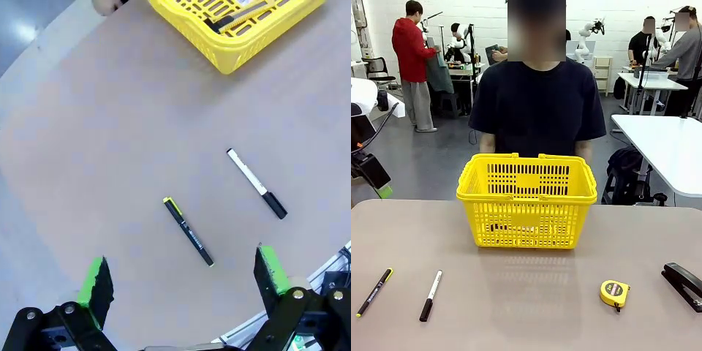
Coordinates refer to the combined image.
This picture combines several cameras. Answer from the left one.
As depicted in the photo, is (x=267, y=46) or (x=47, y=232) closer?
(x=267, y=46)

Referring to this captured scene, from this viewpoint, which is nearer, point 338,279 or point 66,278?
point 338,279

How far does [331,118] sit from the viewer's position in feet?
1.251

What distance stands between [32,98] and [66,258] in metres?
0.325

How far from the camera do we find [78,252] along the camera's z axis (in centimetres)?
45.1

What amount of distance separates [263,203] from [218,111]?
162 mm

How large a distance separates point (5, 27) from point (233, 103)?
208.2 cm

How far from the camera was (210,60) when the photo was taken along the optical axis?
390 millimetres

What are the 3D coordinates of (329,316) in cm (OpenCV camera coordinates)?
(5.9, 5.3, 7.8)

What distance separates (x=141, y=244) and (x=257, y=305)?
0.230 meters

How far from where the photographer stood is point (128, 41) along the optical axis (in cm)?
43.0

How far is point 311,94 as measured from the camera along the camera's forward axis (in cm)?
38.5

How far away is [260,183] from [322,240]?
15.0 cm

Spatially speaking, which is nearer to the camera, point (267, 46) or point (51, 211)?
point (267, 46)

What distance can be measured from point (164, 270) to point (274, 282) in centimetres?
35.2

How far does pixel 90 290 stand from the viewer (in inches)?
4.28

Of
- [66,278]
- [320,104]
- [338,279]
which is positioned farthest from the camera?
[66,278]

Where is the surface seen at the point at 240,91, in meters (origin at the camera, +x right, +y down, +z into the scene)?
(0.106, -0.134, 0.403)

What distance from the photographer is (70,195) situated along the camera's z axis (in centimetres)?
45.1

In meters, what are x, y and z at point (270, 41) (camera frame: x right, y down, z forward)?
(0.153, -0.214, 0.368)

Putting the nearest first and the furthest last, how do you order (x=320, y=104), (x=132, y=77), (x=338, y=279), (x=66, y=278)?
(x=320, y=104) < (x=132, y=77) < (x=338, y=279) < (x=66, y=278)

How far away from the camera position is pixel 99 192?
1.451 feet

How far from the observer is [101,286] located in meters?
0.120
